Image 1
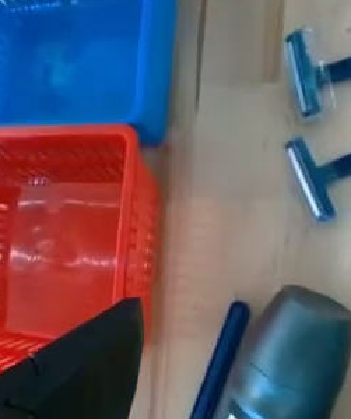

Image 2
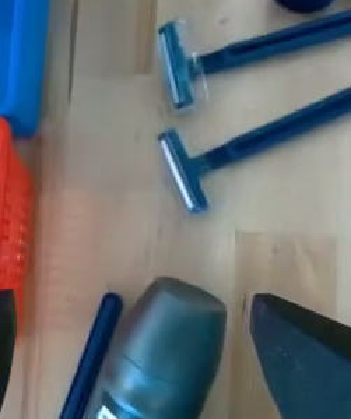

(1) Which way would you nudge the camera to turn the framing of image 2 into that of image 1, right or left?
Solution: left
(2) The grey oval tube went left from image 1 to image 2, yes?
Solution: yes
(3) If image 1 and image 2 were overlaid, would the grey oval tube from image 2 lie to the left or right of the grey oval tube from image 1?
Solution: left
